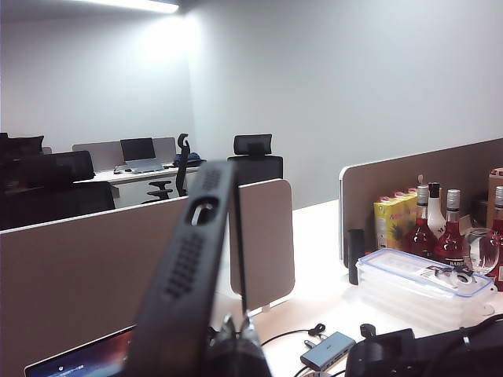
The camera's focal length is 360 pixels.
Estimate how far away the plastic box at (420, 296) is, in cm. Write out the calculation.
Physical size ≈ 16.3 cm
Opposite edges: (413, 322), (431, 260)
Size in the image = √((431 - 413)² + (322 - 260)²) = 65 px
Depth = focal length × physical size / size in the image = 360 × 16.3 / 65 = 90.3 cm
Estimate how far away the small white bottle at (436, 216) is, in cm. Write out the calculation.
Physical size ≈ 16.1 cm
Opposite edges: (436, 182), (436, 236)
Size in the image = 236 - 182 = 54 px
Depth = focal length × physical size / size in the image = 360 × 16.1 / 54 = 107.3 cm
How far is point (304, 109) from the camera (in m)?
3.20
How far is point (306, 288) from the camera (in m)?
1.06
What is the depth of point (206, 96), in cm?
464.9
